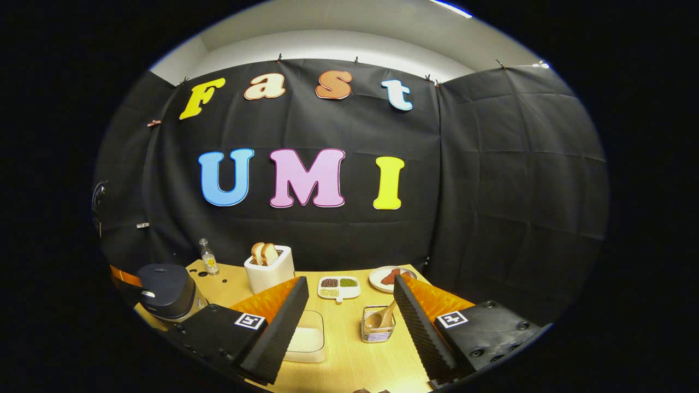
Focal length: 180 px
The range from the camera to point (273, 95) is 725 mm.
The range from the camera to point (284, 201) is 782 mm.
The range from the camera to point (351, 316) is 432 mm.
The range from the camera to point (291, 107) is 752 mm.
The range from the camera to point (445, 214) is 984 mm.
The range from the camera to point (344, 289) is 576 mm.
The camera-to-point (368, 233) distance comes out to 903 mm.
